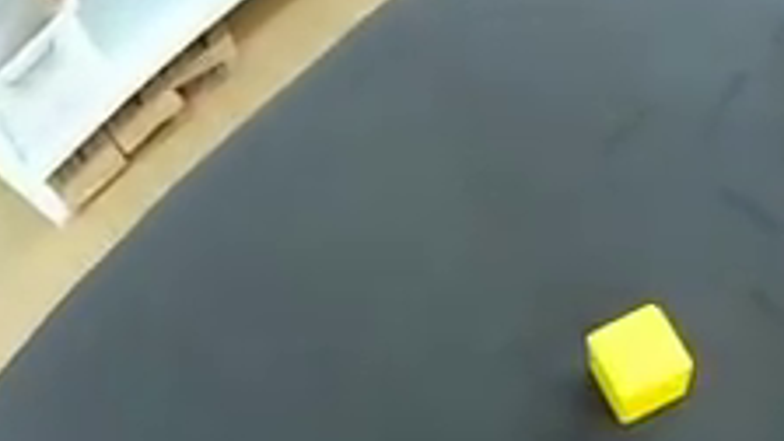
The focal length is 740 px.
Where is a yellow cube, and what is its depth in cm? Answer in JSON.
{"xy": [635, 358], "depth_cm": 27.5}
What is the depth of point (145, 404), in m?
0.348
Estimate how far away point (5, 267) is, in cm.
147.9
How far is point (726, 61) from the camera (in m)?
0.367
